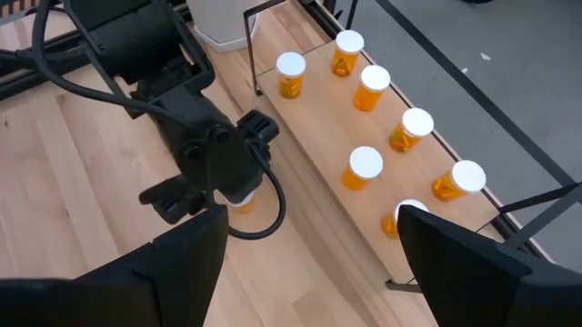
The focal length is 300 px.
The shelf near (365, 167) lies at roughly 15 in from the camera.
The distance from the camera to the spot at (123, 232) is 18 in.
From the spot at (378, 41) to the shelf near (365, 167) it is 62 in.
Seen from the camera, the spot at (377, 62) lies at a depth of 66 in.
